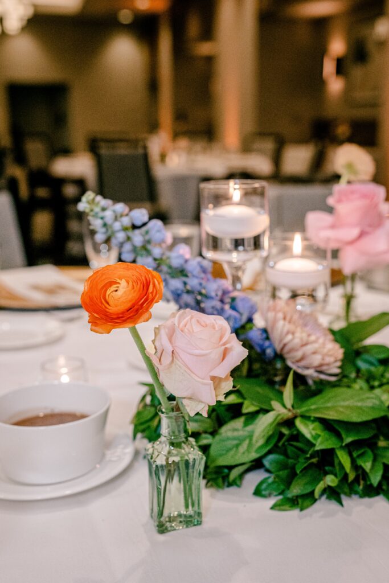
Please report the distance between the lens and the pink rose bloom at pixel (x=196, y=358). Tell me briefly.
Answer:
75.8 cm.
Depth check: is the clear glass bud vase at pixel (x=175, y=476) in front of the white floating candle at pixel (x=234, y=221) from the camera's point of view?
Answer:
yes
the green flower stem at pixel (x=151, y=370) further from lens than the glass candle holder at pixel (x=234, y=223)
Answer:
no
